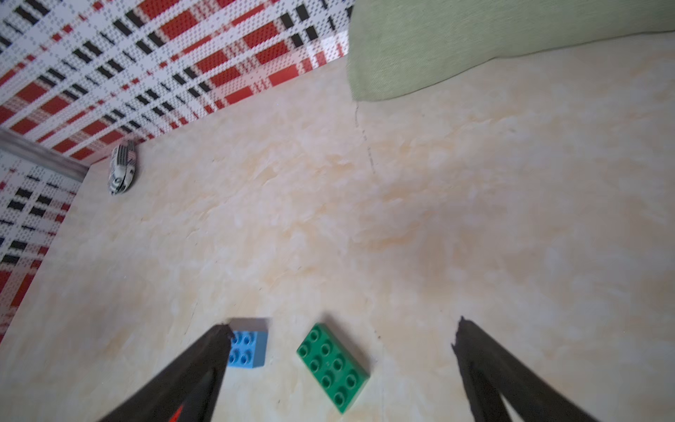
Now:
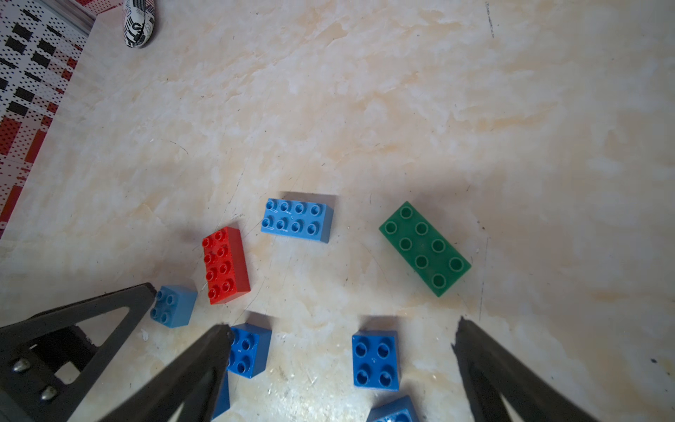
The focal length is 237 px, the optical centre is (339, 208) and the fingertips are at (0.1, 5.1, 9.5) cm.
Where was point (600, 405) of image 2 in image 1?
out of view
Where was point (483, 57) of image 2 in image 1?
[369, 189]
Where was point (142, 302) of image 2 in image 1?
out of view
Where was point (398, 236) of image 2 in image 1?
[309, 358]
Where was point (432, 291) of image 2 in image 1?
[335, 409]
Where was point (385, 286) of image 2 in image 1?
[309, 405]
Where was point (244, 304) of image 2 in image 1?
out of view
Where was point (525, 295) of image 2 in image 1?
[414, 398]
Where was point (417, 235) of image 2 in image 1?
[323, 356]
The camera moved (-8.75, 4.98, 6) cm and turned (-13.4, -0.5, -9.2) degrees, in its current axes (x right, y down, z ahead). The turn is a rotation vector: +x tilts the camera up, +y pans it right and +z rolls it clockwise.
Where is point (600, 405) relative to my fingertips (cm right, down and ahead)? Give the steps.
Match in image 1: out of view, so can't triangulate
Depth by eye ≈ 14.1 cm
Right of the camera ≈ 15.6 cm
Down from the camera ≈ 11.1 cm
Offset = (right, down, depth) − fingertips = (15.6, 11.1, 14.1) − (0.1, 5.1, 9.5) = (15.5, 6.0, 4.6) cm
Between the fingers? no
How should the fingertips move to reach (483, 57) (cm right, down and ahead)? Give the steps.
Match in image 1: (369, 189)
Lens distortion: small
With the camera's turn undone = (369, 189) rotated by (13.4, 0.5, 9.2) degrees = (380, 137)
Disparity in x = 380 − 483 = -103 px
Pixels from centre = 380 − 339 = 41 px
Depth = (focal length × move right − pixels from centre × move ahead) ÷ disparity = (237 × (-8.75) − 41 × 6) ÷ (-103) = (-2073.75 − 246) ÷ (-103) = -2319.75 ÷ (-103) = 22.5 cm
Right of the camera ≈ 13.8 cm
Down from the camera ≈ -13.4 cm
Offset = (right, down, depth) − fingertips = (13.8, -13.4, 22.5) − (0.1, 5.1, 9.5) = (13.7, -18.5, 13.0) cm
Between the fingers? no
